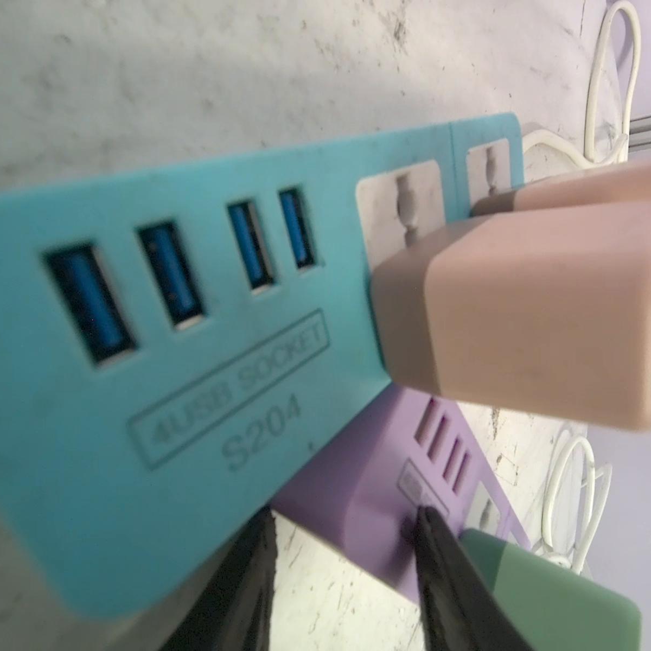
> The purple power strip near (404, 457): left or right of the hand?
right
